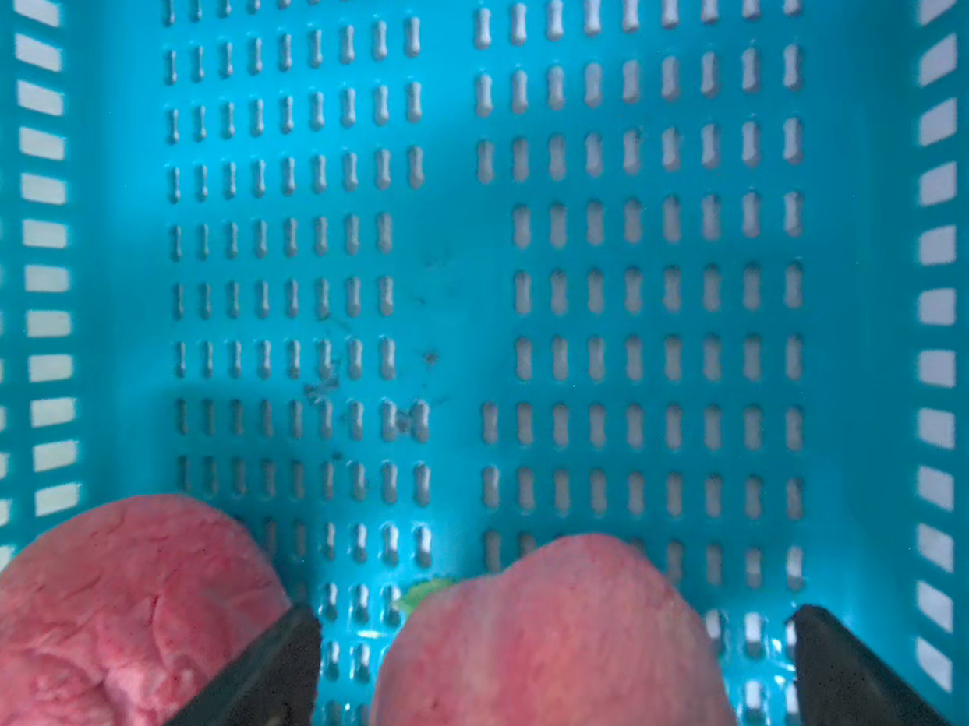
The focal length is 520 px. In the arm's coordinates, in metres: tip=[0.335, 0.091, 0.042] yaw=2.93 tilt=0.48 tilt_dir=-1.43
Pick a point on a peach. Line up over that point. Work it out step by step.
Peach: pixel (556, 682)
Spot straight below the gripper: (552, 637)
Error right in the image ≈ 0.003 m
Error up in the image ≈ 0.001 m
Image right, in the arm's axes = (cos(yaw), sin(yaw)) = (cos(2.93), sin(2.93)) = (-0.978, 0.210)
Image up, in the arm's axes = (-sin(yaw), cos(yaw)) = (-0.210, -0.978)
Move = error right × image right + error up × image up = 0.003 × (-0.978, 0.210) + 0.001 × (-0.210, -0.978) = (-0.003, 0.000) m
Goal = tip + move = (0.335, 0.091) + (-0.003, 0.000) = (0.332, 0.091) m
Length of the move = √((-0.003)² + 0.000²) = 0.003 m
Lined up to begin with (within 0.02 m)? 0.003 < 0.02, so yes
